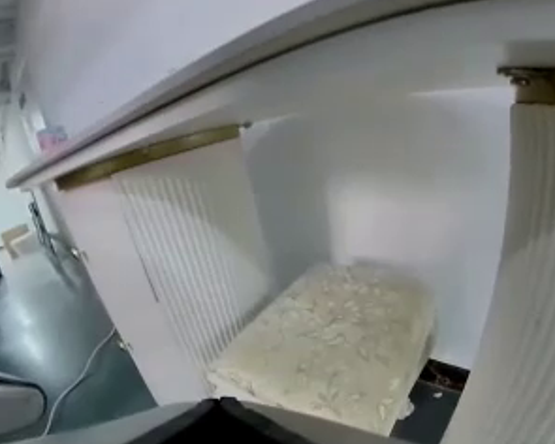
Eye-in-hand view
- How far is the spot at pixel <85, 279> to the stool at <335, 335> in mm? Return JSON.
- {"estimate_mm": 2079}
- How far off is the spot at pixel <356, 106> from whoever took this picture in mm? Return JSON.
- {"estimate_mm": 609}
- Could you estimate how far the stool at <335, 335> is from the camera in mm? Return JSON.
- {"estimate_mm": 376}
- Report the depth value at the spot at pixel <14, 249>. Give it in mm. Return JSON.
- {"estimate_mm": 3072}
